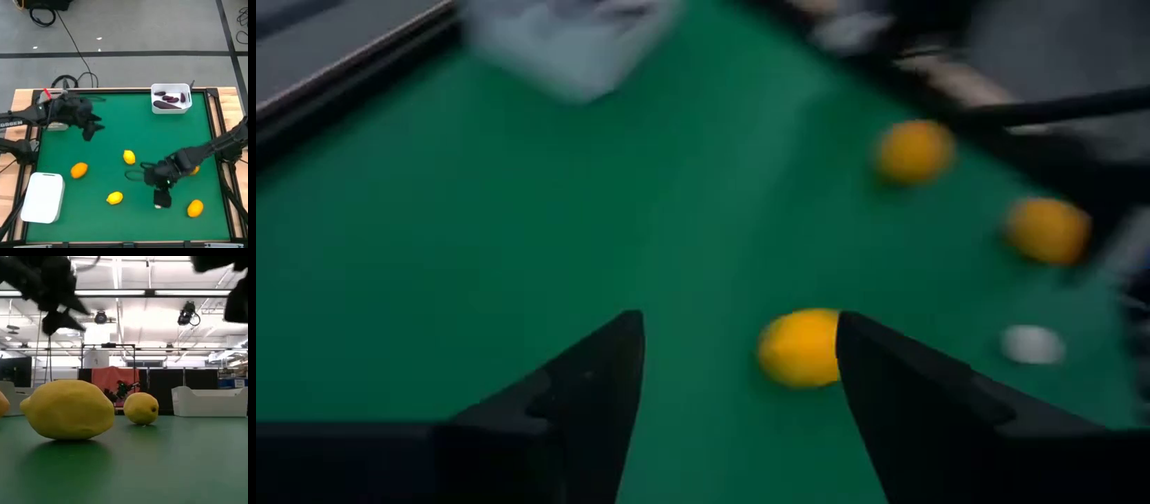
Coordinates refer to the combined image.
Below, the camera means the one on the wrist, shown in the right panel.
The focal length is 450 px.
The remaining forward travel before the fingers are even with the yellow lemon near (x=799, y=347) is sixteen centimetres.
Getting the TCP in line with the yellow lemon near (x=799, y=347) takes five centimetres right and ten centimetres down.
